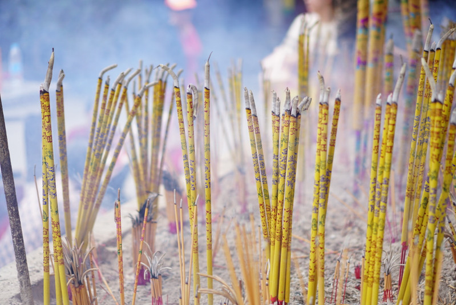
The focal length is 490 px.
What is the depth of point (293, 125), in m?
0.635
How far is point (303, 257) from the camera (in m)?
0.963
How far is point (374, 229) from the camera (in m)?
0.645
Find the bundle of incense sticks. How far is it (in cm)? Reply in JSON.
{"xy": [103, 147], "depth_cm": 83.1}
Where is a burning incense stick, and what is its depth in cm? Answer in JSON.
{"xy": [64, 153], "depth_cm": 82.3}
